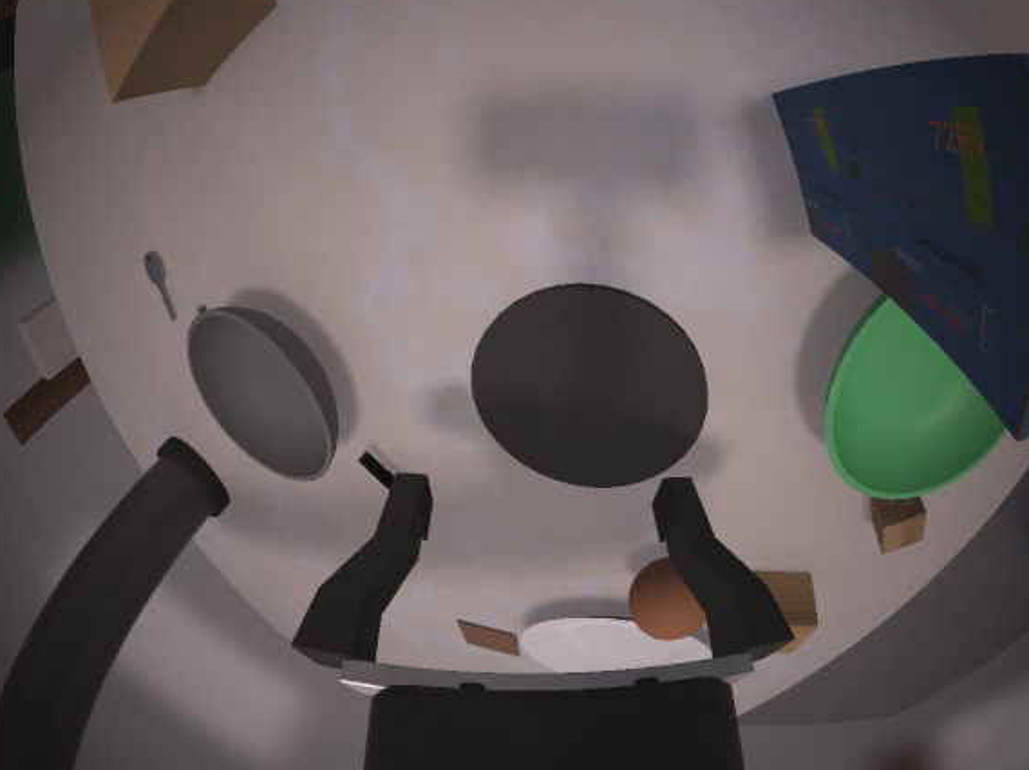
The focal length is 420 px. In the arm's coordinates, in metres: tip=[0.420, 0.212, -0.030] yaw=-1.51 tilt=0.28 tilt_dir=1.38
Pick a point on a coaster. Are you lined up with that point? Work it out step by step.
Coaster: at (590, 385)
Where the gripper would land: (571, 409)
Error right in the picture: about 0.006 m
Error up in the picture: about 0.012 m
Picture right, in the arm's axes = (cos(yaw), sin(yaw)) = (cos(-1.51), sin(-1.51)) = (0.061, -0.998)
Picture up, in the arm's axes = (-sin(yaw), cos(yaw)) = (0.998, 0.061)
Move = error right * picture right + error up * picture up = 0.006 * (0.061, -0.998) + 0.012 * (0.998, 0.061) = (0.012, -0.005) m
New position = tip + move = (0.420, 0.212) + (0.012, -0.005) = (0.432, 0.207) m
Distance to move = sqrt(0.012^2 + (-0.005)^2) = 0.013 m
Lined up (within 0.02 m)? 0.013 < 0.02, so yes
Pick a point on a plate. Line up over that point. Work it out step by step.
Plate: at (604, 646)
Where the gripper would land: (571, 409)
Error right in the picture: about 0.051 m
Error up in the picture: about -0.213 m
Picture right, in the arm's axes = (cos(yaw), sin(yaw)) = (cos(-1.51), sin(-1.51)) = (0.061, -0.998)
Picture up, in the arm's axes = (-sin(yaw), cos(yaw)) = (0.998, 0.061)
Move = error right * picture right + error up * picture up = 0.051 * (0.061, -0.998) + (-0.213) * (0.998, 0.061) = (-0.209, -0.064) m
New position = tip + move = (0.420, 0.212) + (-0.209, -0.064) = (0.211, 0.148) m
Distance to move = sqrt((-0.209)^2 + (-0.064)^2) = 0.219 m
Lined up before moving (within 0.02 m)? 0.219 >= 0.02, so no
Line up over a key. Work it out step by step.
Key: at (160, 277)
Where the gripper would land: (571, 409)
Error right in the picture: about -0.244 m
Error up in the picture: about 0.041 m
Picture right, in the arm's axes = (cos(yaw), sin(yaw)) = (cos(-1.51), sin(-1.51)) = (0.061, -0.998)
Picture up, in the arm's axes = (-sin(yaw), cos(yaw)) = (0.998, 0.061)
Move = error right * picture right + error up * picture up = -0.244 * (0.061, -0.998) + 0.041 * (0.998, 0.061) = (0.026, 0.246) m
New position = tip + move = (0.420, 0.212) + (0.026, 0.246) = (0.446, 0.458) m
Distance to move = sqrt(0.026^2 + 0.246^2) = 0.247 m
Lined up before moving (within 0.02 m)? 0.247 >= 0.02, so no
